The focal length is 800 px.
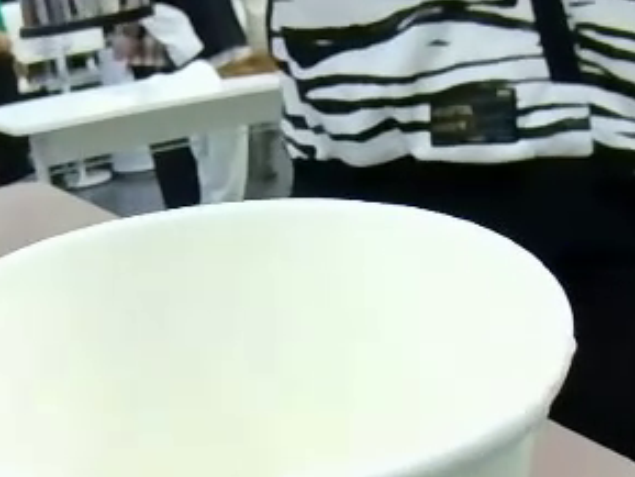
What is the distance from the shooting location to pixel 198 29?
3.176 meters

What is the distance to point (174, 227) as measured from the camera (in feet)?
0.448

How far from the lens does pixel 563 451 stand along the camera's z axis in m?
0.336

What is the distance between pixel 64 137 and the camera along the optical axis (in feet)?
5.749
